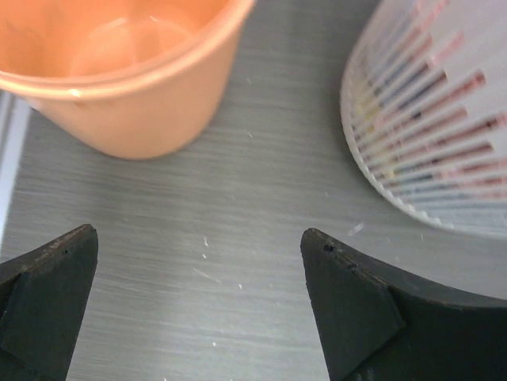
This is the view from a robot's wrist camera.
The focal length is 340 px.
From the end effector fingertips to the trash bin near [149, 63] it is 10.5cm.
